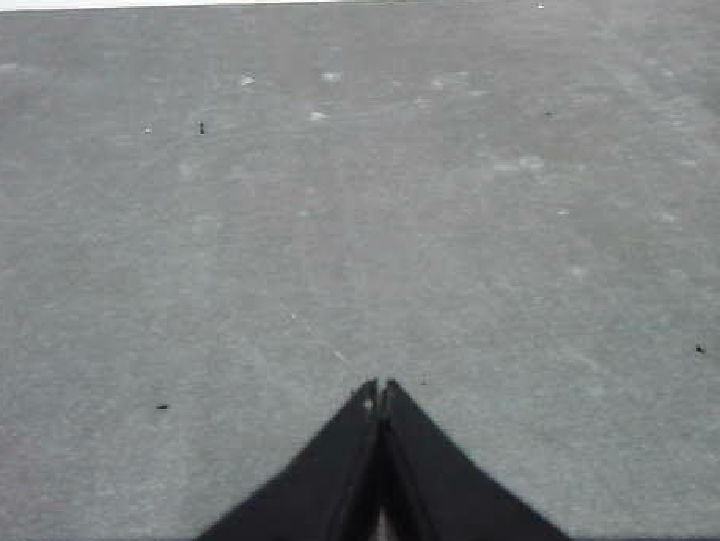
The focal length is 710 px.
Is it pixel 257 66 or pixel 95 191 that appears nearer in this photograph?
pixel 95 191

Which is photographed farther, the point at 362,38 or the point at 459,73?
the point at 362,38

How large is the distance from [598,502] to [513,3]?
0.556m

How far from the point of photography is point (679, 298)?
32.0 centimetres

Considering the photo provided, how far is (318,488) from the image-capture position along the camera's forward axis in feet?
0.298

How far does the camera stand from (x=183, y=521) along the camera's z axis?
22.9 cm

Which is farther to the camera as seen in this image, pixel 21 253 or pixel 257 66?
pixel 257 66

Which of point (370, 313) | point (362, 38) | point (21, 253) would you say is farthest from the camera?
point (362, 38)

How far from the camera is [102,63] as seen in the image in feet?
1.797

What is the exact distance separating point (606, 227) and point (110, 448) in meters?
0.257

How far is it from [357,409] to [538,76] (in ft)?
1.542

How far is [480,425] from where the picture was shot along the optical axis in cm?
26.0

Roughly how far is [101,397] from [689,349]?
9.21 inches

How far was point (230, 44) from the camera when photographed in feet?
1.911

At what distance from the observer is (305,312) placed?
0.312 m

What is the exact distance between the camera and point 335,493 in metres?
0.089

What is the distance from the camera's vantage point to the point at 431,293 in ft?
1.057

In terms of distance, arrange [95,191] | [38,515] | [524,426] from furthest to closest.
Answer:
[95,191] > [524,426] > [38,515]

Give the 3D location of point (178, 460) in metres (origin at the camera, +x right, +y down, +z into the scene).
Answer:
(-0.062, 0.065, 0.249)

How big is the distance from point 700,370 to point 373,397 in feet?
0.685

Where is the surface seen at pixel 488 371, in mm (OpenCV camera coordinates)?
(51, 40, 282)

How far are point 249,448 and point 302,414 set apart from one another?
0.024 meters

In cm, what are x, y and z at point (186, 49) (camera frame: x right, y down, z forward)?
(-13.9, -17.7, 57.5)
